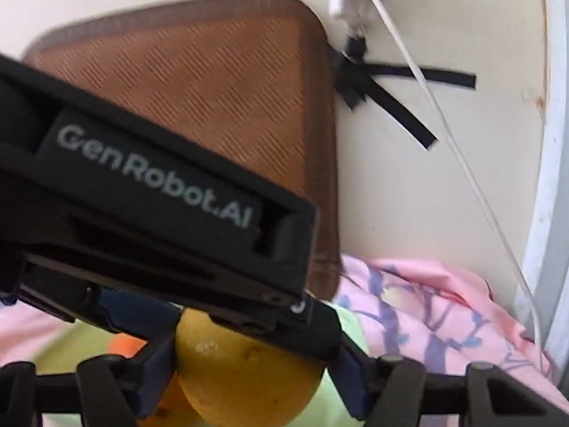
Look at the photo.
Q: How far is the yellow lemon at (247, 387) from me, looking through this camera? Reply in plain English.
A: Along the camera's viewing axis, the yellow lemon at (247, 387) is 4.5 inches out.
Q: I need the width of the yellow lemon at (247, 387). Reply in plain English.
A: From the image, the width of the yellow lemon at (247, 387) is estimated at 1.7 inches.
